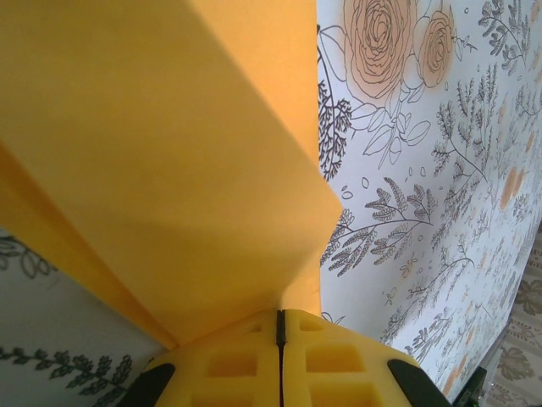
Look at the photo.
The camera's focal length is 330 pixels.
true distance the surface at 237,225 to the folded orange-yellow paper seen at 168,170: 0.021 meters
the folded orange-yellow paper seen at 168,170 distance to camera: 0.059 meters
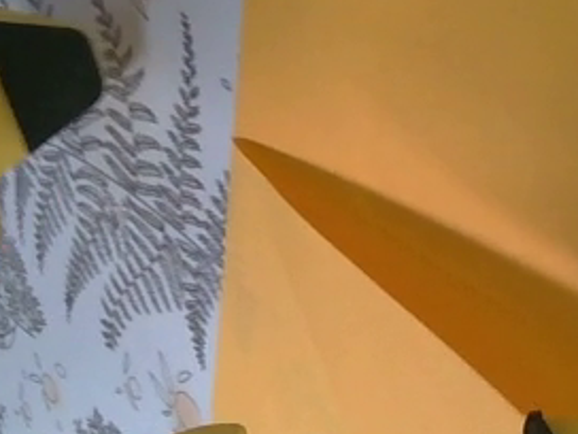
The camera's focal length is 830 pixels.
true distance the surface at 52,47 to the surface at 413,352: 0.095 meters
the surface at 311,328 distance to camera: 0.157 meters
